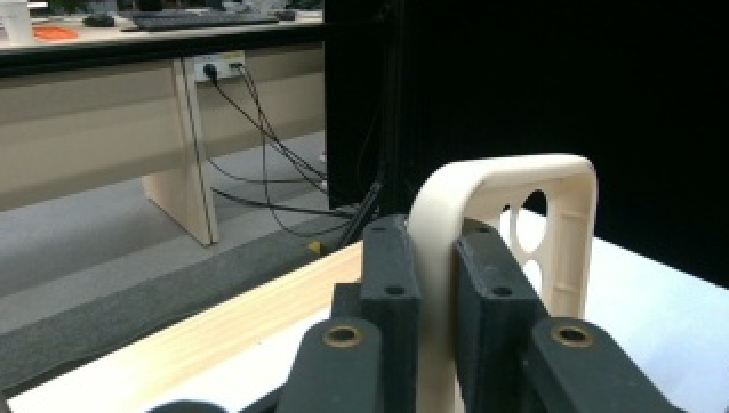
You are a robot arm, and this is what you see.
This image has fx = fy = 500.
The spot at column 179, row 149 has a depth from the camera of 164.1 centimetres.
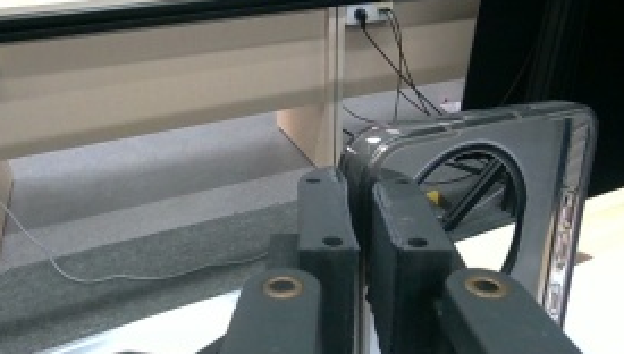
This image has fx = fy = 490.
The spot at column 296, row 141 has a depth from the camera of 214.8 centimetres.
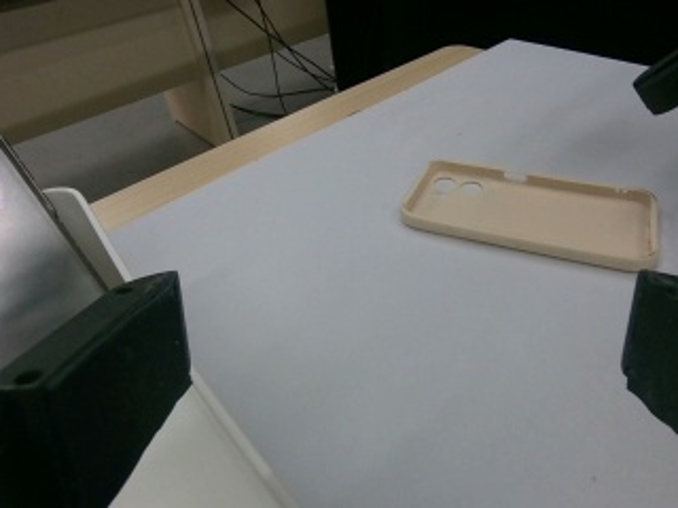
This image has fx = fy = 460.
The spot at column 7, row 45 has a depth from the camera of 129.0 centimetres.
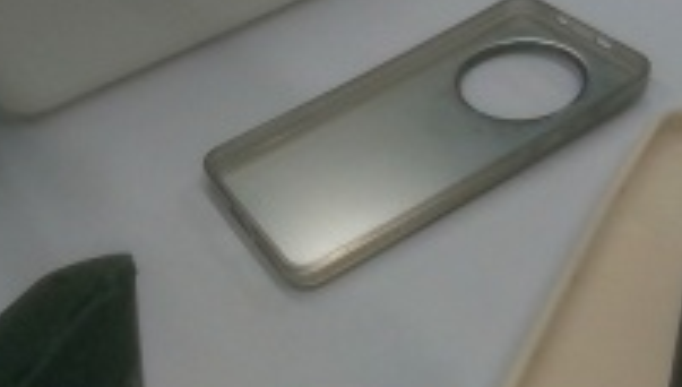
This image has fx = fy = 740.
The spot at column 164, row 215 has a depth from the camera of 27.9 centimetres.
